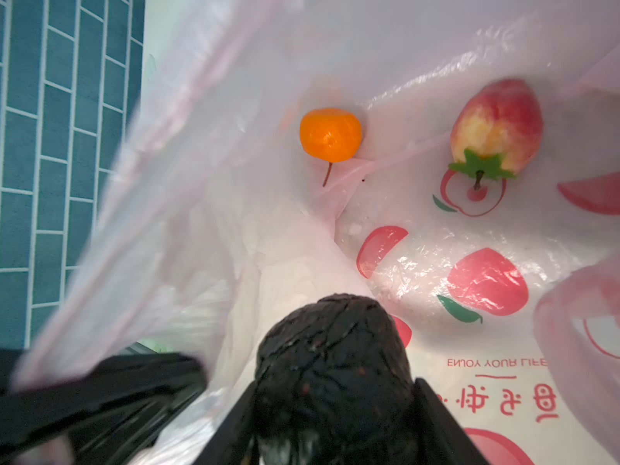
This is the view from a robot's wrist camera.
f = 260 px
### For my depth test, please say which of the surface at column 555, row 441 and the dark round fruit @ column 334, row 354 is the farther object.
surface at column 555, row 441

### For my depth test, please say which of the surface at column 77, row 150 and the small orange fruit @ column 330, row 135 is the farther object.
surface at column 77, row 150

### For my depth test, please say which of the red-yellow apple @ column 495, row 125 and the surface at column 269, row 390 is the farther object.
red-yellow apple @ column 495, row 125

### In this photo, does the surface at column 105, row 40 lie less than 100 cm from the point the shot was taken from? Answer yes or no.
yes

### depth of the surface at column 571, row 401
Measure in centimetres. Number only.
17.0

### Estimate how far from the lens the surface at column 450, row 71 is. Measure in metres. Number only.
0.234

